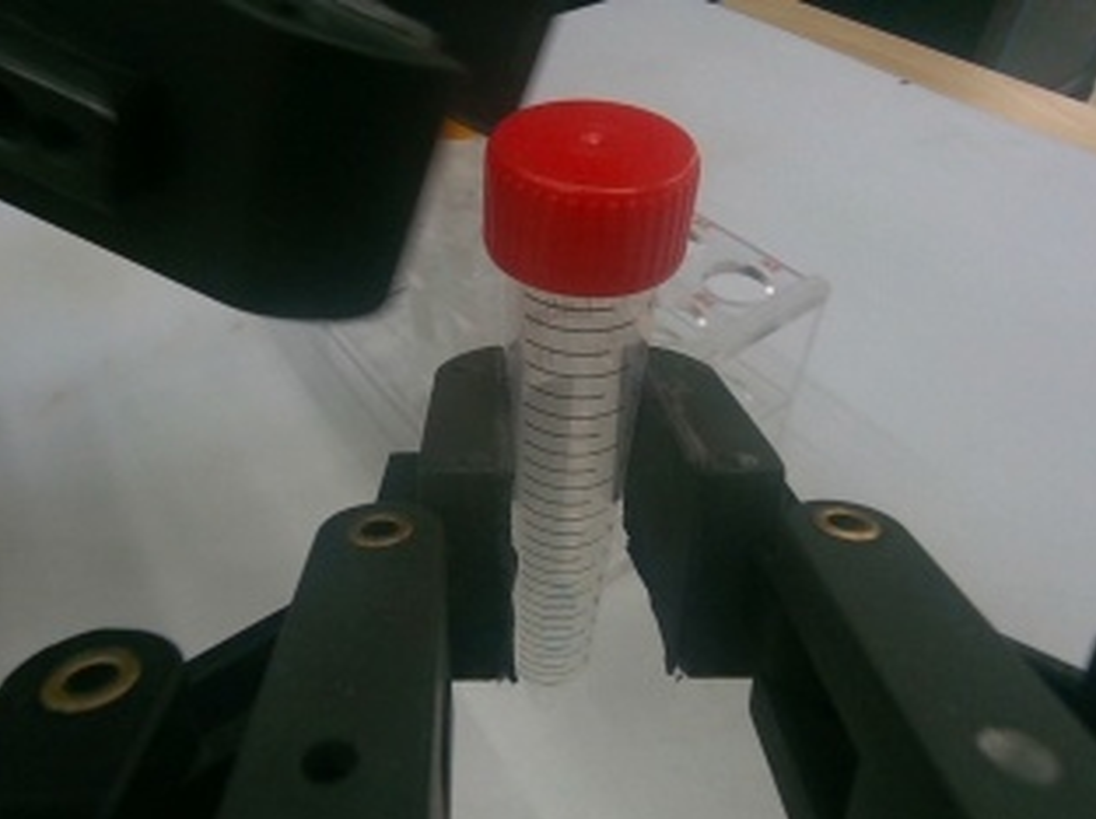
[INFO] the red cap_width: 1.8cm.
[INFO] the red cap distance from viewpoint: 6.3cm.
